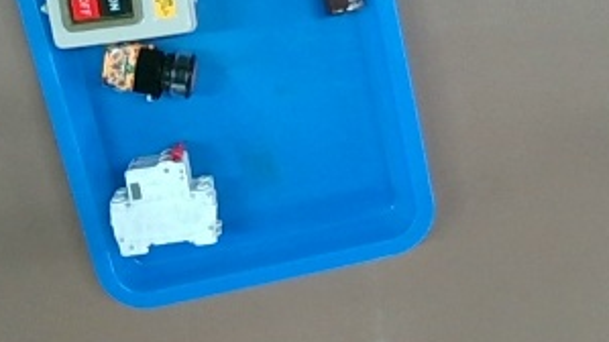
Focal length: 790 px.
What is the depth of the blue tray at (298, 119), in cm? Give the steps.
Physical size ≈ 26.3 cm
Opposite edges: (47, 106), (397, 21)
Size in pixels = √((397 − 47)² + (106 − 21)²) = 360 px
Depth = focal length × physical size / size in pixels = 790 × 26.3 / 360 = 57.7 cm
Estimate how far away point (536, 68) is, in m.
0.60
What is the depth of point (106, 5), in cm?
53.9
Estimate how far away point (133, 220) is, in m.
0.59
